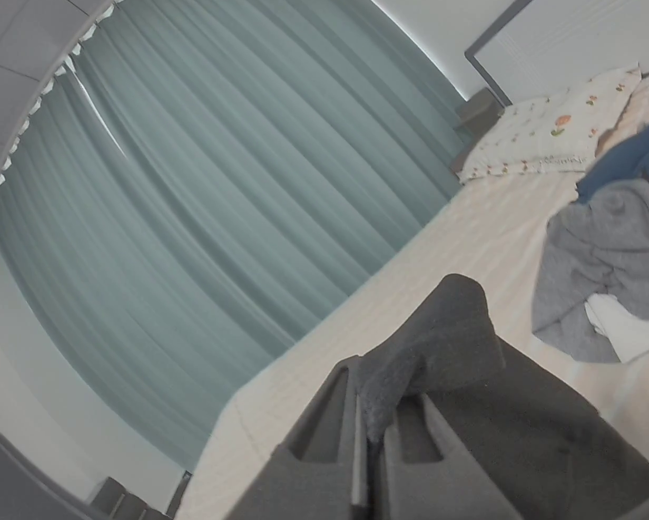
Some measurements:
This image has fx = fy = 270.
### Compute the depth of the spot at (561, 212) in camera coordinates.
approximately 0.30 m

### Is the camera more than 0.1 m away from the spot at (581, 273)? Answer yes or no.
yes

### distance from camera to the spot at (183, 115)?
approximately 1.32 m

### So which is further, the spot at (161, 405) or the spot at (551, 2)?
the spot at (161, 405)

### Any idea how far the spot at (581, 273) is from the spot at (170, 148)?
approximately 1.76 m

